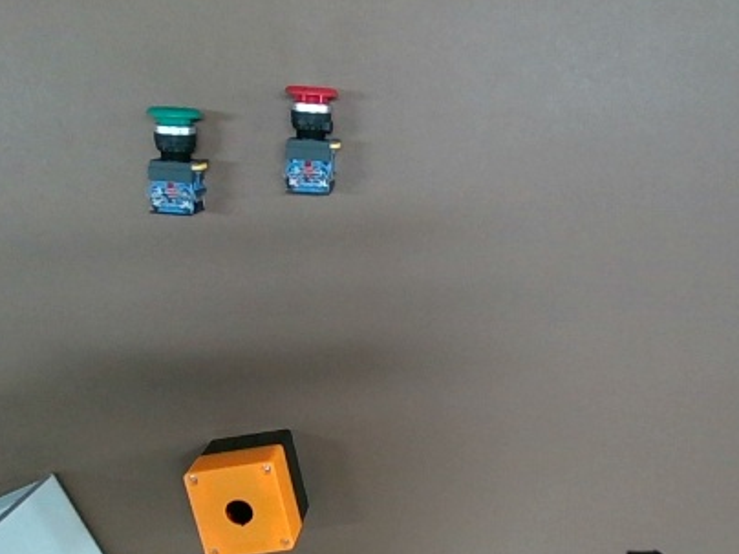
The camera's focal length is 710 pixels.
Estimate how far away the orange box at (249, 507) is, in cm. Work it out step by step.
Physical size ≈ 9.6 cm
Opposite edges: (235, 438), (258, 552)
Apparent size = sqrt((258 - 235)^2 + (552 - 438)^2) = 116 px
Distance from the camera = focal length * physical size / apparent size = 710 * 9.6 / 116 = 58.8 cm
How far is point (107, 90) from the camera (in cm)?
53.4
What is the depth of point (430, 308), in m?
0.580
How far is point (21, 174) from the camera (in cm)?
54.9
